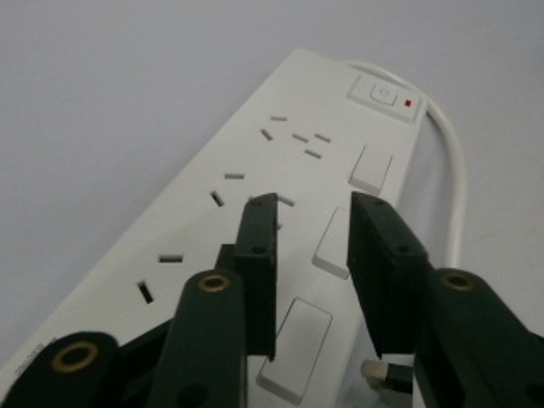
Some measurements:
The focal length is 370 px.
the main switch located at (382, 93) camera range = 0.203m
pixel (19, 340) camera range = 0.126m
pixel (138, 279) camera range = 0.119m
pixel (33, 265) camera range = 0.143m
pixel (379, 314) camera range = 0.080m
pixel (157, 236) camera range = 0.130m
